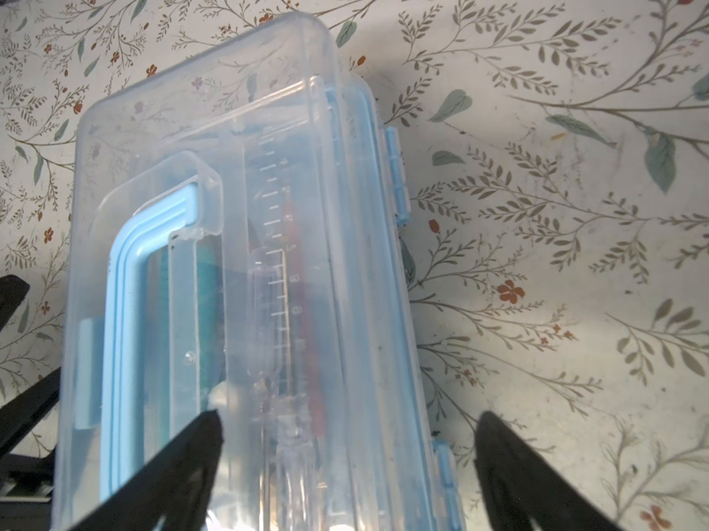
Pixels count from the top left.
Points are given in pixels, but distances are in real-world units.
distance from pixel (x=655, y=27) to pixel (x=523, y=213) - 13.7 centimetres
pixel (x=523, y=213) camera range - 19.9 centimetres
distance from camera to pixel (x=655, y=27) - 19.2 centimetres
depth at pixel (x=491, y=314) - 19.7 centimetres
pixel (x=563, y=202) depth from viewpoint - 19.3 centimetres
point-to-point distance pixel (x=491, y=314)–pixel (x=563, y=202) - 8.2 centimetres
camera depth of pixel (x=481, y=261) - 20.3 centimetres
